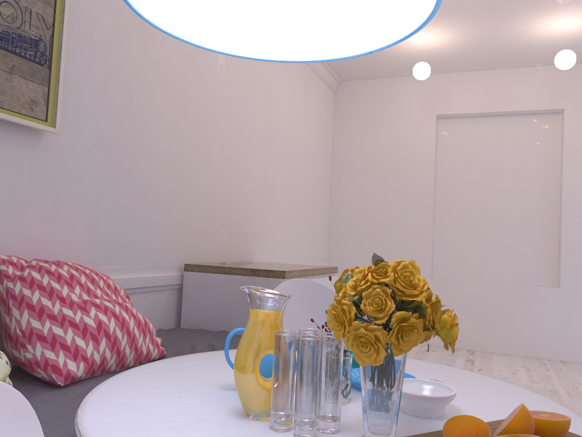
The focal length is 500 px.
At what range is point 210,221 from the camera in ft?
11.1

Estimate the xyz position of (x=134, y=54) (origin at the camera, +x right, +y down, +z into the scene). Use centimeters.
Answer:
(-81, -85, 261)

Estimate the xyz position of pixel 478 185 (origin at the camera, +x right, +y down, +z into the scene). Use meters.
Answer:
(2.01, -0.35, 5.40)

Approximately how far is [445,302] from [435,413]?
4448 millimetres

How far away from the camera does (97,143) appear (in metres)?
2.39

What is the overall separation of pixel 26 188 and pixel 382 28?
1614mm

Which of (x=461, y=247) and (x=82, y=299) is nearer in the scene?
(x=82, y=299)

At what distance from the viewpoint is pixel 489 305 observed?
515 cm

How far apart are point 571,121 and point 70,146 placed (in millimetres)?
4701

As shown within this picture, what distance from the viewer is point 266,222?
4202 millimetres

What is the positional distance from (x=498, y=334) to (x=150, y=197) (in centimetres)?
392

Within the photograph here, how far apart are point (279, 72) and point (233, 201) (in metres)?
1.39

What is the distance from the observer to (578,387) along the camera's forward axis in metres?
3.89

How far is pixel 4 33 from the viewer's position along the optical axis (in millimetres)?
1849

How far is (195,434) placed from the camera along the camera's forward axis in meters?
0.93

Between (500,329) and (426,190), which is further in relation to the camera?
(426,190)

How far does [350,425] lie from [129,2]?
92 cm

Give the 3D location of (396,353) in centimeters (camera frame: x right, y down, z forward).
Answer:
(17, 22, 84)

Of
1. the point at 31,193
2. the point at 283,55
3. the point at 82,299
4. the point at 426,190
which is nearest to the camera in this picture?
the point at 283,55

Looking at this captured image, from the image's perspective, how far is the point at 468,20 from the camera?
4220 millimetres

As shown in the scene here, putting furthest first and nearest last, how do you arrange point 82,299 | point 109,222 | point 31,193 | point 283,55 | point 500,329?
point 500,329 → point 109,222 → point 31,193 → point 82,299 → point 283,55

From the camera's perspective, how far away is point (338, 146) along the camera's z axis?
5864 millimetres

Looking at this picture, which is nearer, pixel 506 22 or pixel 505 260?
pixel 506 22
